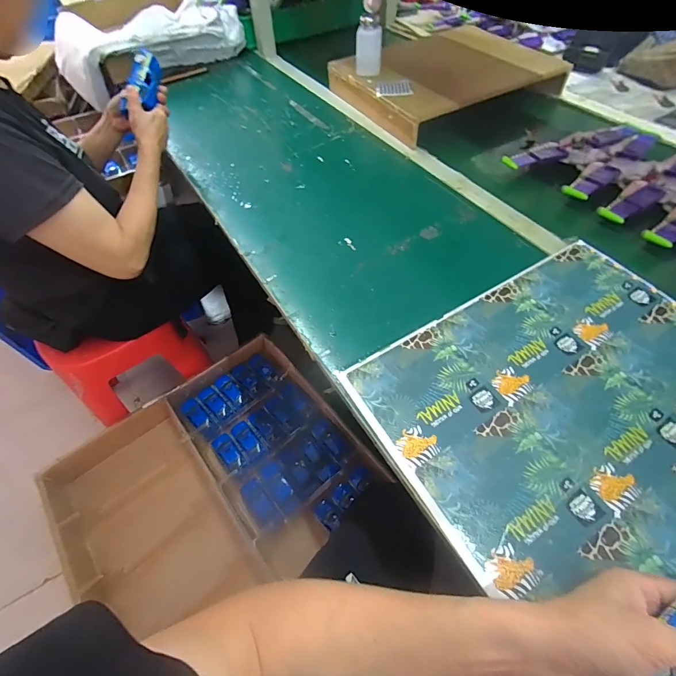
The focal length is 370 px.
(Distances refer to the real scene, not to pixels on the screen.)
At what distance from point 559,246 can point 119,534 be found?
1067mm

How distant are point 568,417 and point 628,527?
118 mm

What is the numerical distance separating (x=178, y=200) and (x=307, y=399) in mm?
672

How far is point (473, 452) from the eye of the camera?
1.354ft

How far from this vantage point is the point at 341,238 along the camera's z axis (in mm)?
630

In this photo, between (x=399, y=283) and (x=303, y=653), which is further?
(x=399, y=283)

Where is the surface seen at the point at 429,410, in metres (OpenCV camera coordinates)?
(0.110, 0.086, 0.444)

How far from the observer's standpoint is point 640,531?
36.0cm

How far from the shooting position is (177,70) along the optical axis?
3.424 feet

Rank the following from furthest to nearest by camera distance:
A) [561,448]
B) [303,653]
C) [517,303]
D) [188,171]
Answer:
[188,171] → [517,303] → [561,448] → [303,653]

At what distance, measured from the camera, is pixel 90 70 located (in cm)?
97.6

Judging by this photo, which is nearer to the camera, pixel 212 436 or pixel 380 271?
pixel 380 271

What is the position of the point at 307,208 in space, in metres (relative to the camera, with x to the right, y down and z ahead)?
(-0.057, -0.242, 0.691)

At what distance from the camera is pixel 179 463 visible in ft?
3.079

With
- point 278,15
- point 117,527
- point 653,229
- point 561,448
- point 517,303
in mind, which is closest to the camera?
point 561,448

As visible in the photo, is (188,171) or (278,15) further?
(278,15)

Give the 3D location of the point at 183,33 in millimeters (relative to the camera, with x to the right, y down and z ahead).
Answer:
(-401, -789, 959)

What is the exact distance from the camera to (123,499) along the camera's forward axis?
0.890 metres

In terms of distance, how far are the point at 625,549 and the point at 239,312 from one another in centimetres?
113.1

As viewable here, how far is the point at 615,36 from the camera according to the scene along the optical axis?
1005 millimetres

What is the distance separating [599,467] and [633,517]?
0.167 ft

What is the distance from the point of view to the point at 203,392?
106.0 centimetres

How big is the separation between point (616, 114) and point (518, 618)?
3.442ft
